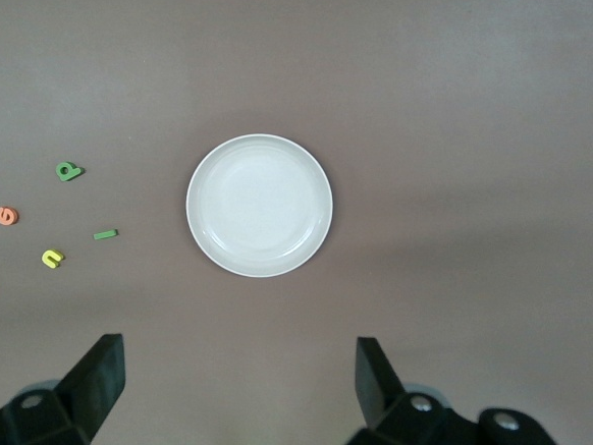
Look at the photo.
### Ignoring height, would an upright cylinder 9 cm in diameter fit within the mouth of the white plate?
yes

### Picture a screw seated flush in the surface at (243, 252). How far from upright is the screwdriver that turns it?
18°

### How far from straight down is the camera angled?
14°

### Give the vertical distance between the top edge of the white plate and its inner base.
2 cm

